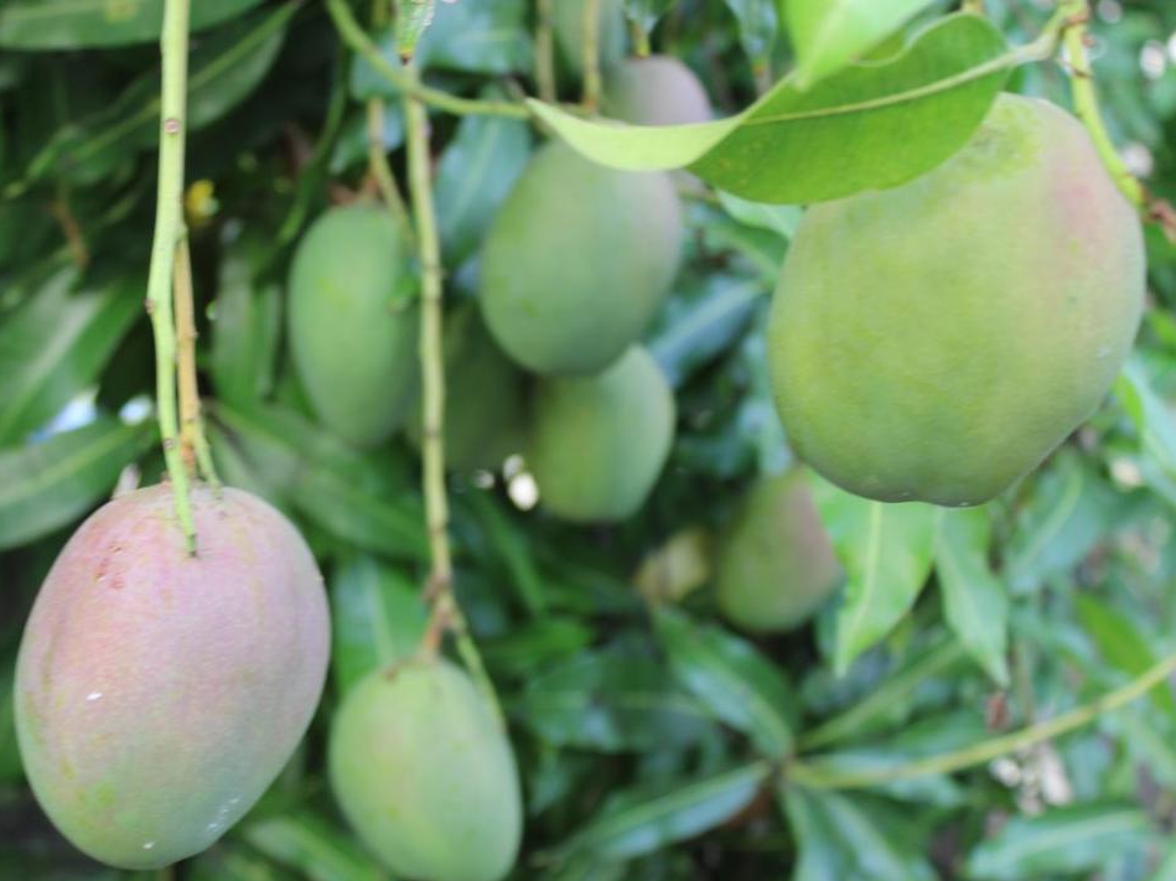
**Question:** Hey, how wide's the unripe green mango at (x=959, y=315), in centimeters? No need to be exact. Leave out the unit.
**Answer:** 9

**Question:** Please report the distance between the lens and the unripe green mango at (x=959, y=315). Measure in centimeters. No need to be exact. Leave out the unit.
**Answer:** 54

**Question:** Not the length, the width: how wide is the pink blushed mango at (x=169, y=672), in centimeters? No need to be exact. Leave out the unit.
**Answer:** 8

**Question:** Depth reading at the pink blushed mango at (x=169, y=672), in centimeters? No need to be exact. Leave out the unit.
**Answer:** 54

